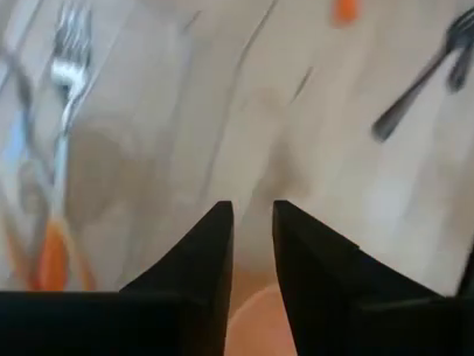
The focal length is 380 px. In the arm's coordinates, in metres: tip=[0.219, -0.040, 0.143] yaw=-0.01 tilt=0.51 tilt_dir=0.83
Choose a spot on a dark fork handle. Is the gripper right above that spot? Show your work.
Dark fork handle: pixel (460, 71)
Spot straight below the gripper: (151, 183)
Offset right in the image ≈ 0.286 m
Offset up in the image ≈ 0.097 m
Image right, in the arm's axes = (cos(yaw), sin(yaw)) = (cos(-0.01), sin(-0.01)) = (1.000, -0.010)
Image up, in the arm's axes = (-sin(yaw), cos(yaw)) = (0.010, 1.000)
Move = offset right × image right + offset up × image up = 0.286 × (1.000, -0.010) + 0.097 × (0.010, 1.000) = (0.287, 0.094) m
Target = tip + move = (0.219, -0.040) + (0.287, 0.094) = (0.506, 0.054) m
Distance to move = √(0.287² + 0.094²) = 0.302 m
Lined up (within 0.02 m)? 0.302 ≥ 0.02, so no
